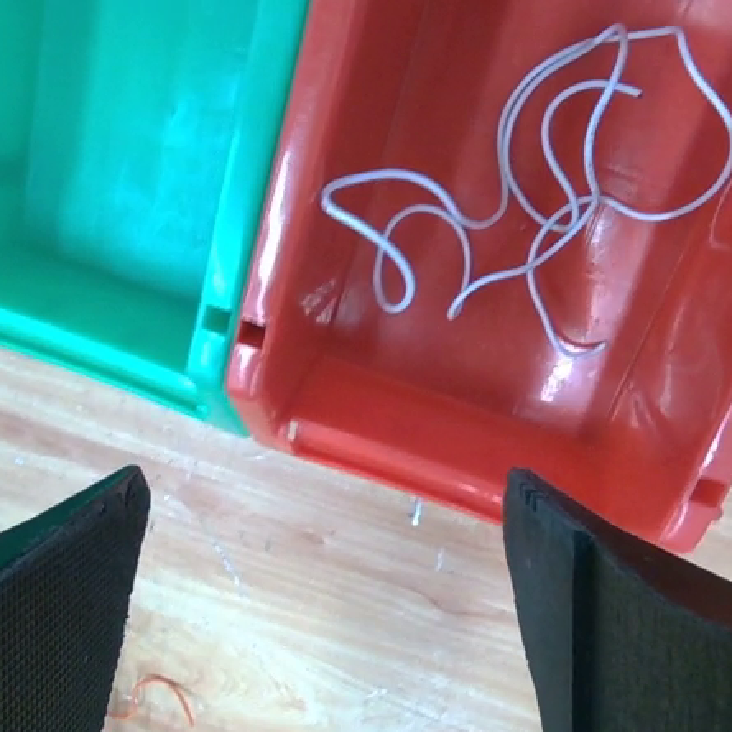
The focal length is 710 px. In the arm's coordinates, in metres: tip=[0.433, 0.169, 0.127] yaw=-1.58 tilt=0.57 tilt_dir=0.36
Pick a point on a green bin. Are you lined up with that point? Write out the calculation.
Green bin: pixel (45, 132)
Going straight down, the gripper lands at: (405, 352)
Gap right in the image ≈ -0.127 m
Gap up in the image ≈ 0.072 m
Image right, in the arm's axes = (cos(yaw), sin(yaw)) = (cos(-1.58), sin(-1.58)) = (-0.009, -1.000)
Image up, in the arm's axes = (-sin(yaw), cos(yaw)) = (1.000, -0.009)
Move = gap right * image right + gap up * image up = -0.127 * (-0.009, -1.000) + 0.072 * (1.000, -0.009) = (0.073, 0.126) m
Target = tip + move = (0.433, 0.169) + (0.073, 0.126) = (0.506, 0.295) m
Length of the move = sqrt(0.073^2 + 0.126^2) = 0.146 m
Lined up (within 0.02 m)? 0.146 >= 0.02, so no
